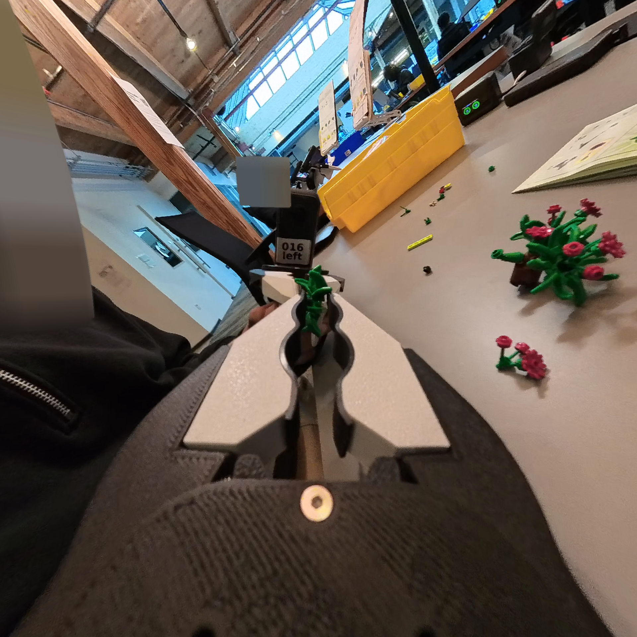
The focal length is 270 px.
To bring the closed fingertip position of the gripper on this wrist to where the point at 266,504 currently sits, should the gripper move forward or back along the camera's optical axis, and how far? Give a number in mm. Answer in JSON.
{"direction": "back", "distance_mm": 103}

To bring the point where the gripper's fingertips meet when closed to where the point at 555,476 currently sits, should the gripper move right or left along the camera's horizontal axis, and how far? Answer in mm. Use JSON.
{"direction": "right", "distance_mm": 98}

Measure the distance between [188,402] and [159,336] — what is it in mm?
385

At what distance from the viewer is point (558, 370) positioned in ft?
0.450

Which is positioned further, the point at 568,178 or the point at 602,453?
the point at 568,178

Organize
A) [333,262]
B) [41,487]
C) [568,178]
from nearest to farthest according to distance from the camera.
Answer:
[41,487], [568,178], [333,262]

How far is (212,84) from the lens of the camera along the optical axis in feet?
16.092

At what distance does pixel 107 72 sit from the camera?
150.7 centimetres

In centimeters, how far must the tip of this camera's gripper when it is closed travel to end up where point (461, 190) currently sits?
34.1

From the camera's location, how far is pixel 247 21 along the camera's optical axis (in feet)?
14.841

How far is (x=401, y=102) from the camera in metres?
3.541

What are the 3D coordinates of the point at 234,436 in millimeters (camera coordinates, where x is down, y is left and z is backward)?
(29, 20, -65)

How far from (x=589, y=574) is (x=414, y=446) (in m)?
0.089

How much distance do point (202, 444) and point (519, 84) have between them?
28.99 inches

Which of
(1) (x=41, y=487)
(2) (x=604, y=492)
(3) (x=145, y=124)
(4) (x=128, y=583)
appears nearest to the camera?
(4) (x=128, y=583)

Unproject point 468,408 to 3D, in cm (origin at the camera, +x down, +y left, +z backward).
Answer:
(2.4, -4.1, -7.2)

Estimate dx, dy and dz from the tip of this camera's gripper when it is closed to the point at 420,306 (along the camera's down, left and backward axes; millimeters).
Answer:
(3, -95, -96)

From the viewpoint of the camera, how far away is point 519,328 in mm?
168

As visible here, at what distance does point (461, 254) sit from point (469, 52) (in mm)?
2955

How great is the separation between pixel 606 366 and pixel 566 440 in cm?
4.2

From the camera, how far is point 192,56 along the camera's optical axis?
4381 millimetres

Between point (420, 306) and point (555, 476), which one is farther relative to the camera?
point (420, 306)

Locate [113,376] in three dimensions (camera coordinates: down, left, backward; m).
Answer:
(0.050, 0.178, -0.233)

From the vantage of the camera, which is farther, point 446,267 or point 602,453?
point 446,267

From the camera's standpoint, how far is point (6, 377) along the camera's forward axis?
17.0 centimetres

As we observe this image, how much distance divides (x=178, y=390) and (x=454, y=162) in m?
0.578

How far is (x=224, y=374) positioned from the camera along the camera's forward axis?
0.082m
